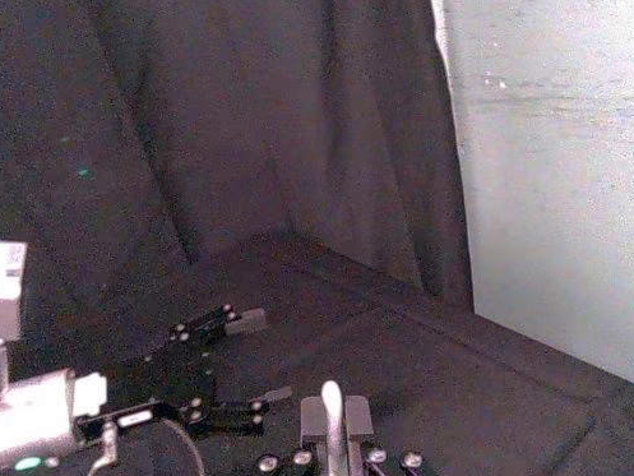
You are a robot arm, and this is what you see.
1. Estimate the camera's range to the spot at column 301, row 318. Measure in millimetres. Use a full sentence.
The estimated depth of the spot at column 301, row 318 from the camera is 626 millimetres.
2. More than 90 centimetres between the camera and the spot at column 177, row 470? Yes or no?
no
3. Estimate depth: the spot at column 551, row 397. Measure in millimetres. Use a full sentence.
From the lens, the spot at column 551, row 397 is about 435 millimetres away.
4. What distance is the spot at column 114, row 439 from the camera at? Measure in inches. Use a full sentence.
From the lens, the spot at column 114, row 439 is about 13.5 inches away.
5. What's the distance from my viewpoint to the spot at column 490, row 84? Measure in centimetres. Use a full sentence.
From the lens, the spot at column 490, row 84 is about 77.0 centimetres away.
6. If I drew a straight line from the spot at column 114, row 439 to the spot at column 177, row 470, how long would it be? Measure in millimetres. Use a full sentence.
From the spot at column 114, row 439 to the spot at column 177, row 470 it is 120 millimetres.
